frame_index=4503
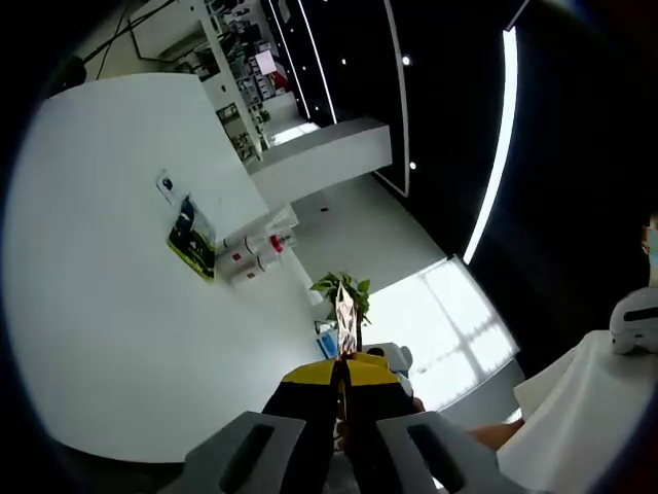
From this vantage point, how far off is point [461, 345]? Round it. approx. 2.2 metres
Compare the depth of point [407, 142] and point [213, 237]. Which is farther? point [407, 142]
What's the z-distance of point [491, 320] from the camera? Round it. approx. 2.2 metres
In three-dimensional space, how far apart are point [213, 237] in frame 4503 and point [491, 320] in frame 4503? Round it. approx. 3.0 metres
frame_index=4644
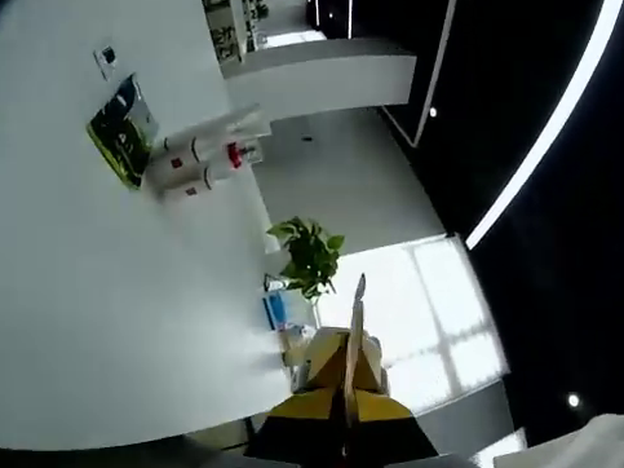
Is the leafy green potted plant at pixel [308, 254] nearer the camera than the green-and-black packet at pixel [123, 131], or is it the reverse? the green-and-black packet
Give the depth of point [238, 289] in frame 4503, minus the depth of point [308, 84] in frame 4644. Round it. -2.1 metres
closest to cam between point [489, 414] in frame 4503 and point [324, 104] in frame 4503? point [489, 414] in frame 4503
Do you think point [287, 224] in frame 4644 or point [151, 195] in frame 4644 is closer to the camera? point [151, 195] in frame 4644
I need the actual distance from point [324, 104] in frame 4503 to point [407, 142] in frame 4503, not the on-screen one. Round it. approx. 3.2 metres
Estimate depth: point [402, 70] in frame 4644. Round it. approx. 2.5 metres
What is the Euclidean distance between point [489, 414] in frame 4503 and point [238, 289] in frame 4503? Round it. approx. 2.9 metres
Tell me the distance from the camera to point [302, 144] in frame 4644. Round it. approx. 3.5 metres
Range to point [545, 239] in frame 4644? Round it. approx. 1.7 metres
